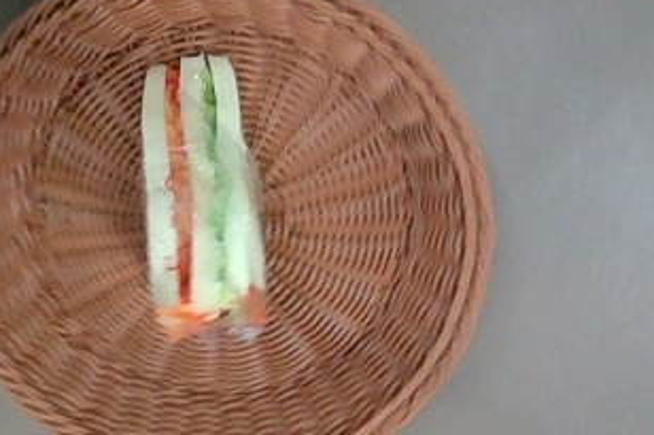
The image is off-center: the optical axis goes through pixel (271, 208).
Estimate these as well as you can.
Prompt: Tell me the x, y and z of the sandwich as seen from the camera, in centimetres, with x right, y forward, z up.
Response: (-3.0, 38.2, -2.0)

